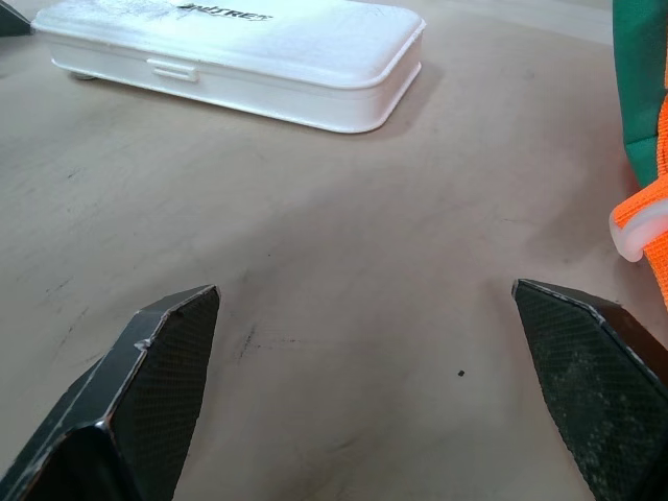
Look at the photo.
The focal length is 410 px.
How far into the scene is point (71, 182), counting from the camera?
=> About 161 millimetres from the camera.
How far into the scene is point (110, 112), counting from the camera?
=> About 199 millimetres from the camera.
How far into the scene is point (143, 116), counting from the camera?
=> About 195 millimetres from the camera.
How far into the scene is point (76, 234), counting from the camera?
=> About 140 millimetres from the camera.
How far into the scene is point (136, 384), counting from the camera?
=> About 62 millimetres from the camera.
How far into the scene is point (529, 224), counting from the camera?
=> About 133 millimetres from the camera.
